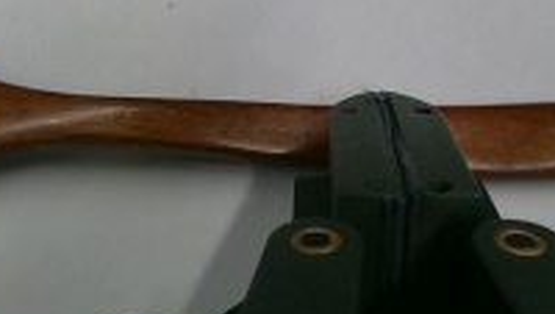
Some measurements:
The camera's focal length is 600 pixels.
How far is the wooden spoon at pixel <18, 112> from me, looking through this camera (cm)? I'd say 10.4 centimetres.
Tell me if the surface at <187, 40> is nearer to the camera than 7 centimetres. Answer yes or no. no
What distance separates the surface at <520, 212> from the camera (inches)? It's 4.4 inches away.
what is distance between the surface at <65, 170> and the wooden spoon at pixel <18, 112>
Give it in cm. Just about 1.4 centimetres.
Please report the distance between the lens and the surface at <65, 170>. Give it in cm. I'd say 11.3 centimetres.
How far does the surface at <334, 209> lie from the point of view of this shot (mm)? The surface at <334, 209> sits about 76 millimetres away.
